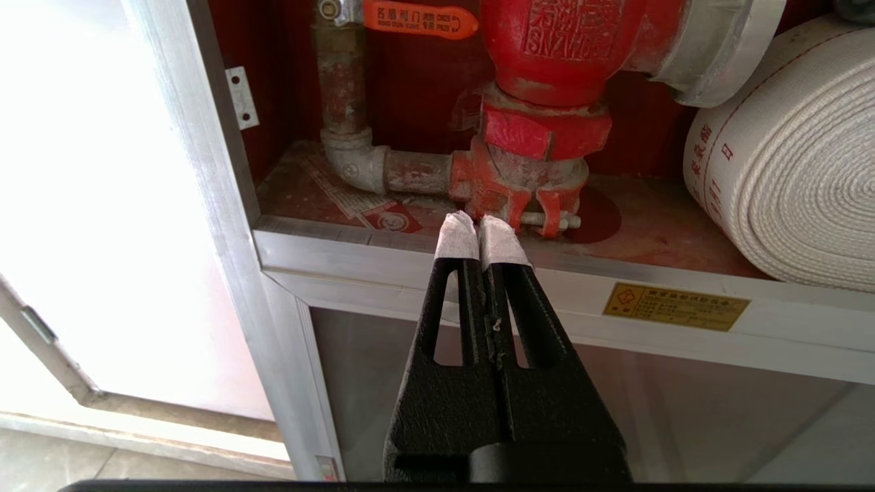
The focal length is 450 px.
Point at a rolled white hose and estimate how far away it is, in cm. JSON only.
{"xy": [793, 164], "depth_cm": 28.3}
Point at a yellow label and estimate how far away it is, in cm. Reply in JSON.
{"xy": [675, 306], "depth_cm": 31.9}
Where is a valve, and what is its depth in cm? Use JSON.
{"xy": [554, 55], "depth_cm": 26.1}
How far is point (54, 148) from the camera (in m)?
0.593
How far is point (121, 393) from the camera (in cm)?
104.8
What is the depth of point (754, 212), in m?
0.302
